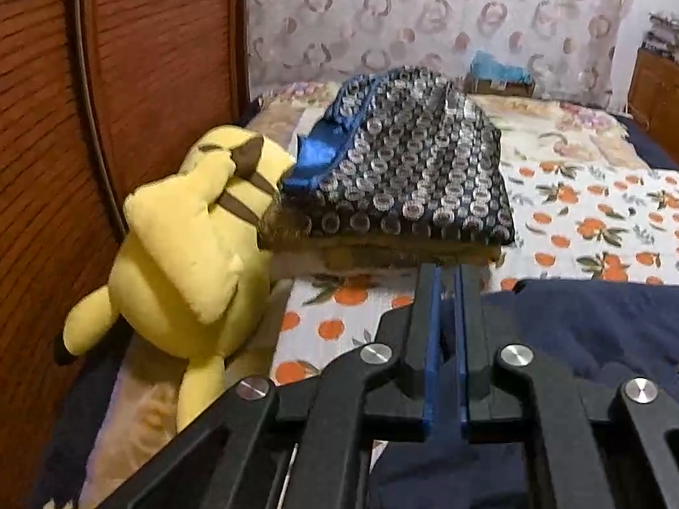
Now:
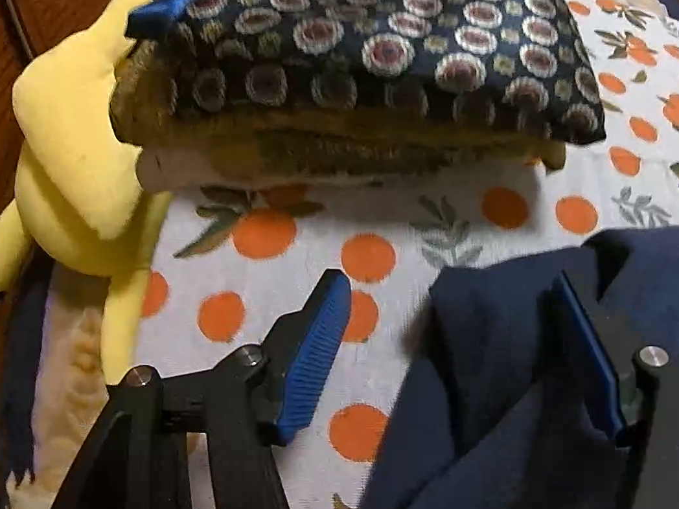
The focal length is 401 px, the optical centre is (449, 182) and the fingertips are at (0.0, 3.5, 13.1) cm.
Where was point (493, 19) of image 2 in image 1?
[459, 191]
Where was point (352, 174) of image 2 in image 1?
[395, 267]
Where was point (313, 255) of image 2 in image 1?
[377, 305]
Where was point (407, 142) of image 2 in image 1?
[421, 250]
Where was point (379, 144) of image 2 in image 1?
[408, 251]
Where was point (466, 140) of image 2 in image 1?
[448, 249]
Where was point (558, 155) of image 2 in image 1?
[496, 254]
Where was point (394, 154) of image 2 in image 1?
[415, 256]
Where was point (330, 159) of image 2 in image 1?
[385, 259]
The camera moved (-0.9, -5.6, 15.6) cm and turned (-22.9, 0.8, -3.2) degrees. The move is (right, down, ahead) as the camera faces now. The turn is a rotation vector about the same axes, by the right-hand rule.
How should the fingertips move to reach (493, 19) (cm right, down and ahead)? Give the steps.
In image 1: (459, 191)
Lens distortion: small
Without the rotation = (459, 191) rotated by (22.9, -0.8, 3.2) degrees = (458, 24)
Disparity in x = 458 − 493 = -35 px
Pixels from centre = 458 − 449 = 9 px
Depth = (focal length × move right − pixels from centre × move ahead) ÷ disparity = (401 × (-0.9) − 9 × 15.6) ÷ (-35) = (-360.9 − 140.4) ÷ (-35) = -501.3 ÷ (-35) = 14.3 cm
Right of the camera ≈ 1.7 cm
Down from the camera ≈ -6.2 cm
Offset = (right, down, depth) − fingertips = (1.7, -6.2, 14.3) − (0.0, 3.5, 13.1) = (1.7, -9.7, 1.2) cm
Between the fingers? no
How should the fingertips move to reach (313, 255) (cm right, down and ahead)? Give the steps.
In image 1: (377, 305)
Lens distortion: small
Without the rotation = (377, 305) rotated by (22.9, -0.8, 3.2) degrees = (372, 137)
Disparity in y = 137 − 255 = -118 px
Pixels from centre = 137 − 182 = -45 px
Depth = (focal length × move down − pixels from centre × move ahead) ÷ disparity = (401 × (-5.6) − (-45) × 15.6) ÷ (-118) = (-2245.6 − (-702)) ÷ (-118) = -1543.6 ÷ (-118) = 13.1 cm
Right of the camera ≈ -4.7 cm
Down from the camera ≈ 2.5 cm
Offset = (right, down, depth) − fingertips = (-4.7, 2.5, 13.1) − (0.0, 3.5, 13.1) = (-4.7, -1.0, 0.0) cm
Between the fingers? maybe
